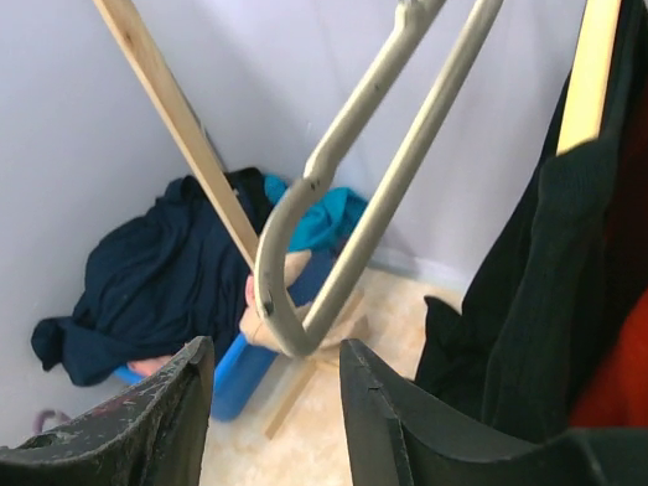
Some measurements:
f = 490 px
From the tips of the fingers, how far forward along the approach axis is the black garment seen at (508, 362)?
Ignoring sideways offset, the black garment seen at (508, 362) is ahead of the fingertips along the gripper's axis by 0.006 m.
camera to the orange garment seen at (638, 387) distance pls
The depth of the orange garment seen at (638, 387) is 0.212 m.
L/R offset to the orange garment seen at (638, 387) from the tips?
In the left-right direction, the orange garment seen at (638, 387) is displaced from the claw by 0.158 m right.
How much left-right adjustment before the fingers are lined up with the black garment seen at (508, 362)?
The TCP must translate sideways to align with the black garment seen at (508, 362), by 0.080 m right.
